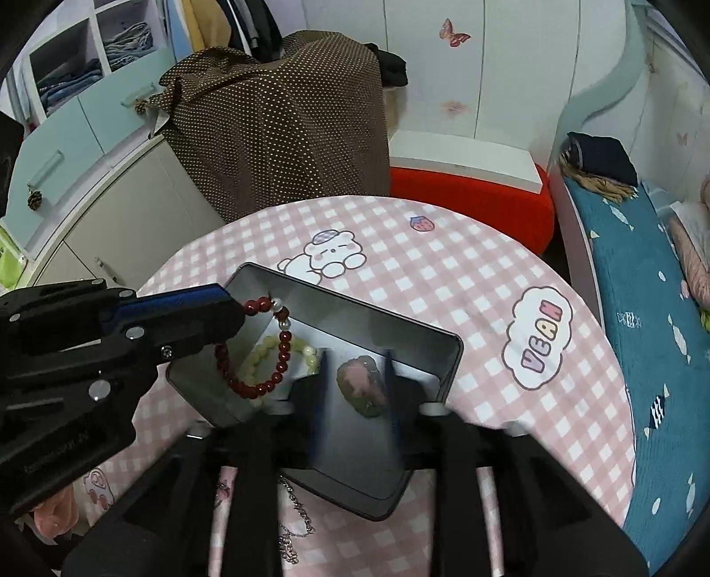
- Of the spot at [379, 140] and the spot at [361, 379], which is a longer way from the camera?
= spot at [379, 140]
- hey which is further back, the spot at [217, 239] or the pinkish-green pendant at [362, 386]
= spot at [217, 239]
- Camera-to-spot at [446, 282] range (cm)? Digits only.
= 22
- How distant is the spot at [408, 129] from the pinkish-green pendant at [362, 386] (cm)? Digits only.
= 125
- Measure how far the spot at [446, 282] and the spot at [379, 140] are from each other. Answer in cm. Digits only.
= 76
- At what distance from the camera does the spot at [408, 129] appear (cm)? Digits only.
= 110
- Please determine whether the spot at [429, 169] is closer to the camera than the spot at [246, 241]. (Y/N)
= N
